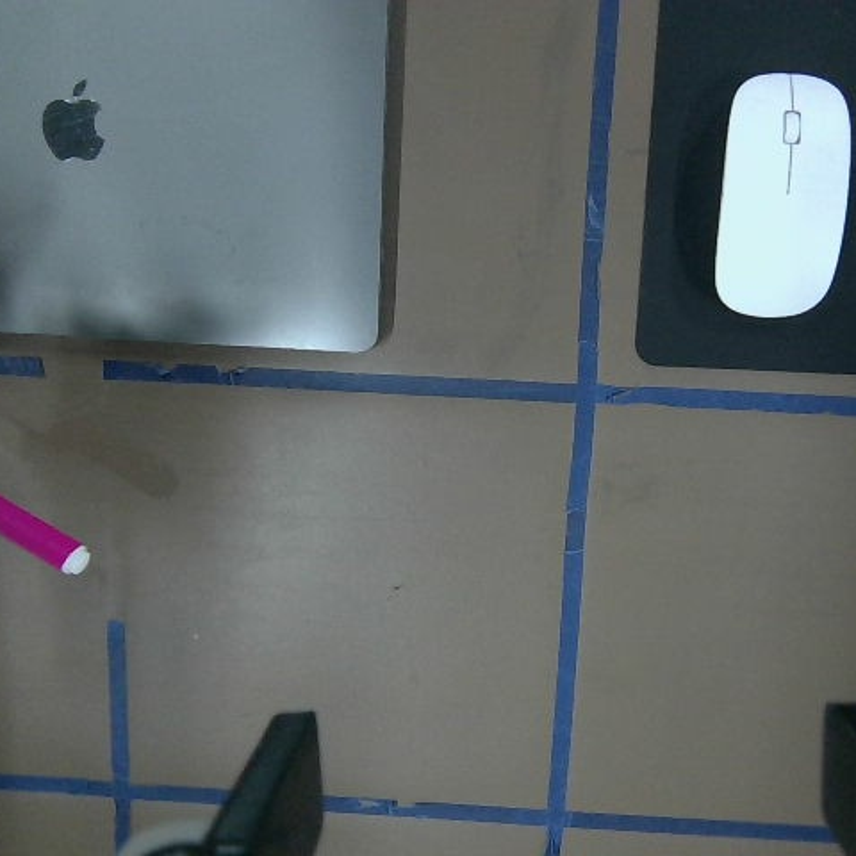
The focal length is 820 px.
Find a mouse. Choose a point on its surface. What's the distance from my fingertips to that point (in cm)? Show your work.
Where the fingertips would meet: at (567, 732), depth ≈ 16.0 cm
Mouse: at (783, 200), depth ≈ 38.6 cm
Forward = object depth - fingertip depth = 38.6 - 16.0 = 22.6 cm
Right of the fingertips ≈ 11.6 cm
Down from the fingertips ≈ -16.4 cm
Distance = √(forward² + right² + down²) = √(22.6² + 11.6² + (-16.4)²) = 30.2 cm
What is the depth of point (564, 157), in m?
0.405
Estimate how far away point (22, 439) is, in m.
0.435
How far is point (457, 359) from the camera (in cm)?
42.2
